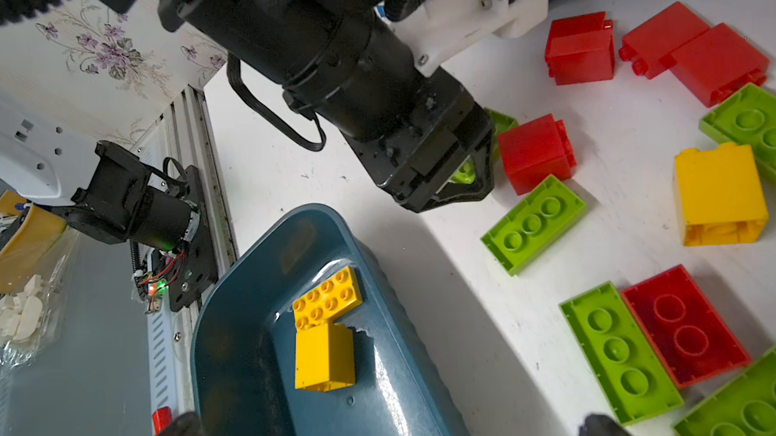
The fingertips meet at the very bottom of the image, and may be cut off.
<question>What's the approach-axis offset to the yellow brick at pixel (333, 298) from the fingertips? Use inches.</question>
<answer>Approx. 8 in.</answer>
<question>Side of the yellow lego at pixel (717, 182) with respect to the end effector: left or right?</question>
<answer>Should be right.</answer>
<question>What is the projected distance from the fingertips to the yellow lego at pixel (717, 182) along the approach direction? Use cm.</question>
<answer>About 12 cm, forward only.</answer>
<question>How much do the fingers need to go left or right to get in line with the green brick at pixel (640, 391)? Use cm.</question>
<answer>13 cm to the right or so.</answer>
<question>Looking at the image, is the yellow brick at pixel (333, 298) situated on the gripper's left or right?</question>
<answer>Hmm, left.</answer>
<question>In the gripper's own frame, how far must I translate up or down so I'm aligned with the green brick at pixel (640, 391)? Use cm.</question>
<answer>The up/down offset of the green brick at pixel (640, 391) from the tool axis, in gripper coordinates, is 8 cm down.</answer>
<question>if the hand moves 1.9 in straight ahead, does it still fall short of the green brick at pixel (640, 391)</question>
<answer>Yes</answer>
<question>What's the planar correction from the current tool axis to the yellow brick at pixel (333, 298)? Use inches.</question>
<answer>Go 2 in to the left and 5 in down.</answer>
